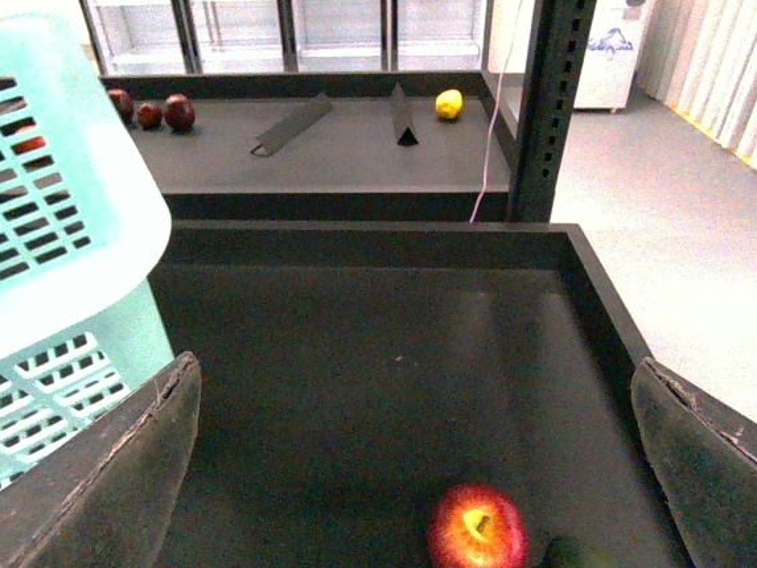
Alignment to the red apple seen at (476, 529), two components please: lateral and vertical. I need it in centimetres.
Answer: 7.4 to the right and 32.5 down
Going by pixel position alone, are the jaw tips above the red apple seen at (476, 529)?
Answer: yes
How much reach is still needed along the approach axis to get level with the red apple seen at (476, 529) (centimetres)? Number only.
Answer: 17.6
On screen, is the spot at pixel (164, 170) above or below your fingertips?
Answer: above
